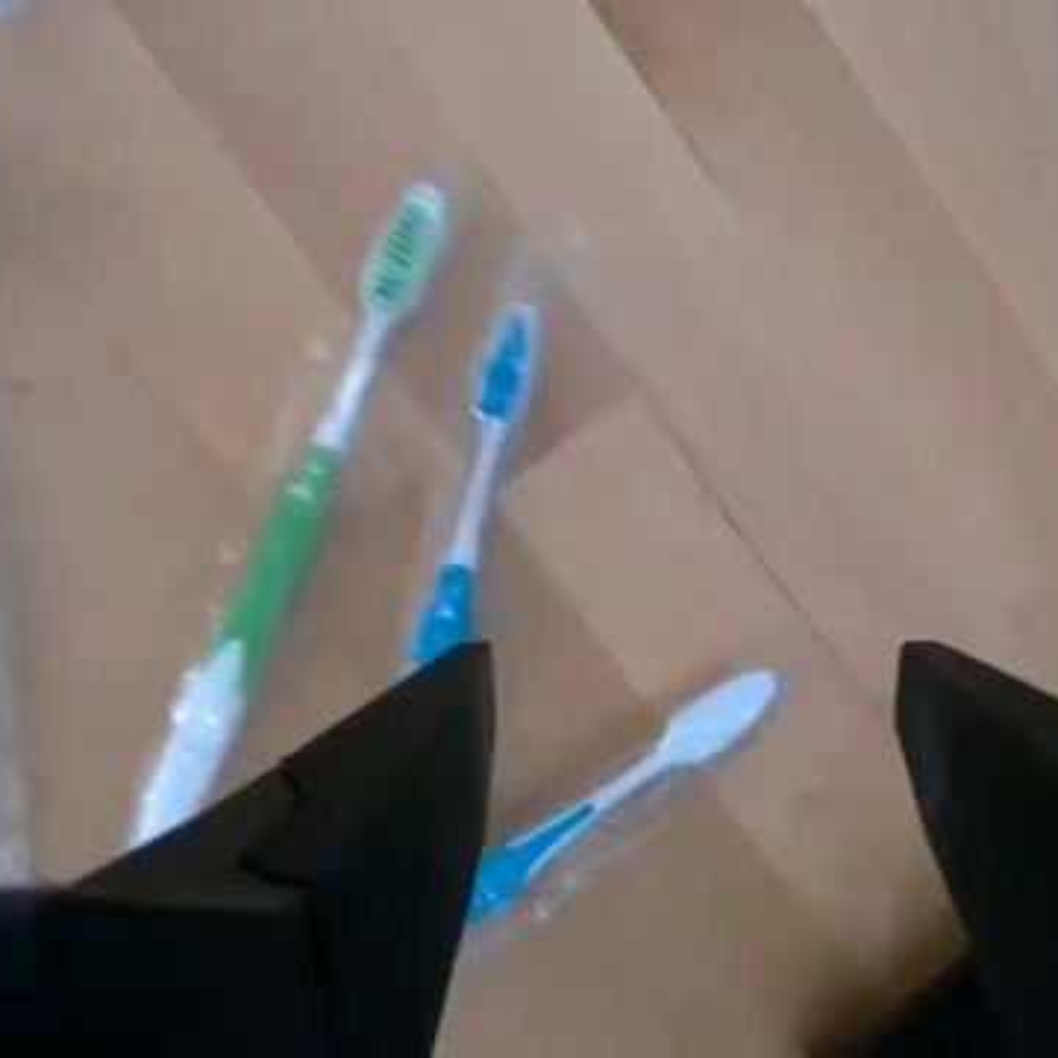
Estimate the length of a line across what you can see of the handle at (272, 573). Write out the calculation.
True size ≈ 5.1 cm
Endpoints: (243, 642), (327, 447)
Apparent size = √((327 - 243)² + (642 - 447)²) = 212 px
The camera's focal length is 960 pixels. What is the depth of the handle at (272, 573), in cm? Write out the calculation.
Depth = focal length × true size / apparent size = 960 × 5.1 / 212 = 23.1 cm
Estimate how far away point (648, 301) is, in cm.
24.2
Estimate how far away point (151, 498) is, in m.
0.226
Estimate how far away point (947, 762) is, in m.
0.094
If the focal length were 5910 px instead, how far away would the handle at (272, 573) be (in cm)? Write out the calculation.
Depth = focal length × true size / apparent size = 5910 × 5.1 / 212 = 142.2 cm
